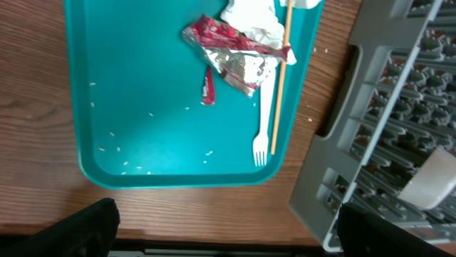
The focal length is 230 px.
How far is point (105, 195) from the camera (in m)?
0.347
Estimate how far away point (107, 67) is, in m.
0.280
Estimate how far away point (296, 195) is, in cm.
43.8
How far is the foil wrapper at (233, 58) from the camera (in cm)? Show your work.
Physical span ≈ 12.2 cm
Endpoints: (187, 41), (271, 72)
Apparent span = √((271 − 187)² + (72 − 41)²) = 90 px
Depth = focal length × physical span / apparent span = 230 × 12.2 / 90 = 31.2 cm
